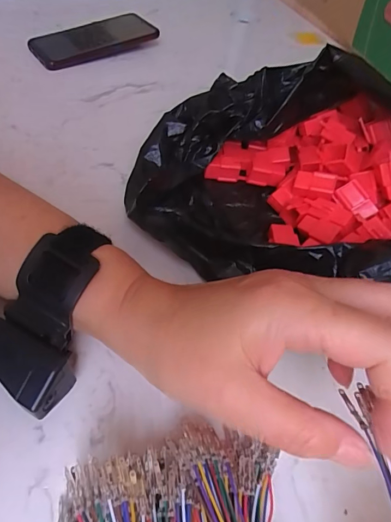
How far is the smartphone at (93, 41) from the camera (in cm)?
50.1
